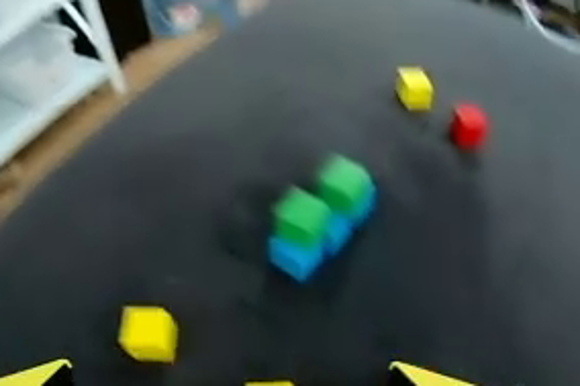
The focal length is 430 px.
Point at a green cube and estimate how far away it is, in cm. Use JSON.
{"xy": [301, 213], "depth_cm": 31.6}
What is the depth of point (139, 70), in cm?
194.2
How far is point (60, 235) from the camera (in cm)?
41.1
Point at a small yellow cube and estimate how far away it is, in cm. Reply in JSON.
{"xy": [415, 84], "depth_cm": 44.3}
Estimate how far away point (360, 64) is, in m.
0.529
